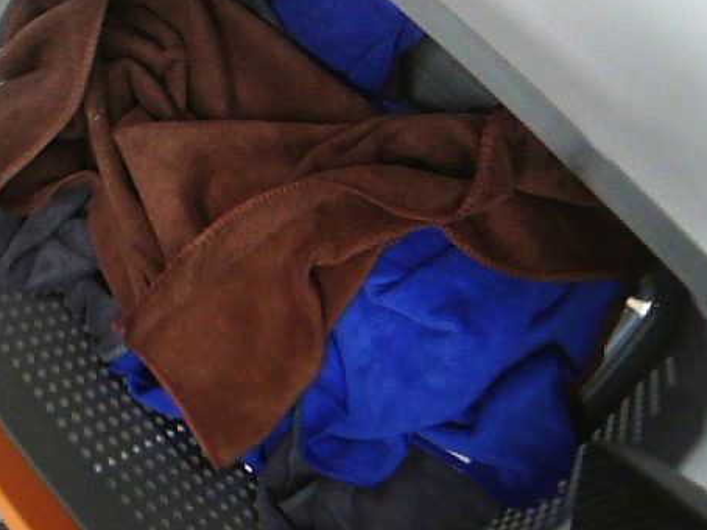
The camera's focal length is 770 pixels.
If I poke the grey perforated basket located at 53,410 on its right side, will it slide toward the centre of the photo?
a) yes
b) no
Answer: b
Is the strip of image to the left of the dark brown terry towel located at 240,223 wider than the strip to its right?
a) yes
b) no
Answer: b
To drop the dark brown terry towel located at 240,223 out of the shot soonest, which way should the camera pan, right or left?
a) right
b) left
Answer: a
